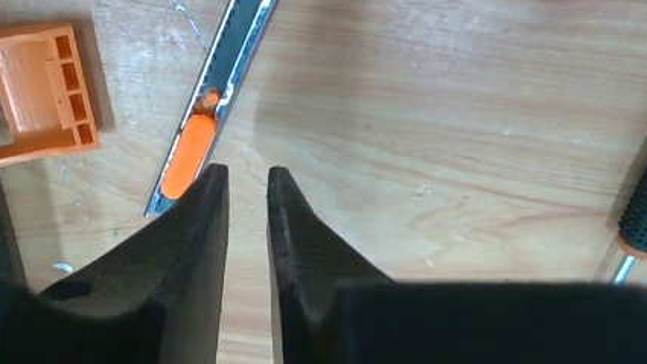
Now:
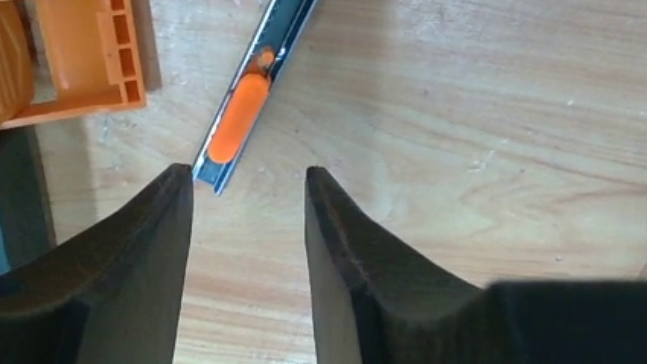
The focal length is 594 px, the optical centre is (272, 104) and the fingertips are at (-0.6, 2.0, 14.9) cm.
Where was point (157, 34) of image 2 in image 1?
[107, 77]
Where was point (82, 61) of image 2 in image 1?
[36, 106]
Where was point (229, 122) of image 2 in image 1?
[180, 159]
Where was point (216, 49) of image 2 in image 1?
[165, 90]
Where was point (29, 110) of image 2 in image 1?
out of view
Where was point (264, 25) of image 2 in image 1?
[207, 66]
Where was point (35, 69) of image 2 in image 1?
out of view
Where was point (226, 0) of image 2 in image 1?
[170, 44]
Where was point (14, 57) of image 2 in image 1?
out of view
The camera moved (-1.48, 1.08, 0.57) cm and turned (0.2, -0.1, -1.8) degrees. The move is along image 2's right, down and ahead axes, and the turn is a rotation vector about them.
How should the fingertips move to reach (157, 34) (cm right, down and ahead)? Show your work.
Match in image 1: (107, 77)
Lens distortion: small
With the camera's turn undone = (107, 77) rotated by (-0.2, 0.1, 1.8) degrees = (109, 74)
Parallax in x = 109 - 157 = -48 px
Pixels from centre = 109 - 272 = -163 px
Depth = (focal length × move right - pixels from centre × move ahead) / parallax = (594 × (-1.48) - (-163) × 0.57) / (-48) = (-879.12 - (-92.91)) / (-48) = -786.21 / (-48) = 16.4 cm
Right of the camera = (x - centre x) × depth / focal length = (157 - 272) × 16.4 / 594 = -3.2 cm
Down from the camera = (y - centre y) × depth / focal length = (34 - 104) × 16.4 / 594 = -1.9 cm
Offset = (right, down, depth) - fingertips = (-3.2, -1.9, 16.4) - (-0.6, 2.0, 14.9) = (-2.6, -3.9, 1.5) cm
Is that point where the fingertips would close? no
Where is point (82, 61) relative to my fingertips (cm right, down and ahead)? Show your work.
Match in image 1: (36, 106)
Lens distortion: small
With the camera's turn undone = (36, 106) rotated by (-0.2, 0.1, 1.8) degrees = (37, 101)
Parallax in x = 37 - 82 = -45 px
Pixels from centre = 37 - 272 = -235 px
Depth = (focal length × move right - pixels from centre × move ahead) / parallax = (594 × (-1.48) - (-235) × 0.57) / (-45) = (-879.12 - (-133.95)) / (-45) = -745.17 / (-45) = 16.6 cm
Right of the camera = (x - centre x) × depth / focal length = (82 - 272) × 16.6 / 594 = -5.3 cm
Down from the camera = (y - centre y) × depth / focal length = (61 - 104) × 16.6 / 594 = -1.2 cm
Offset = (right, down, depth) - fingertips = (-5.3, -1.2, 16.6) - (-0.6, 2.0, 14.9) = (-4.7, -3.2, 1.7) cm
Is that point where the fingertips would close? no
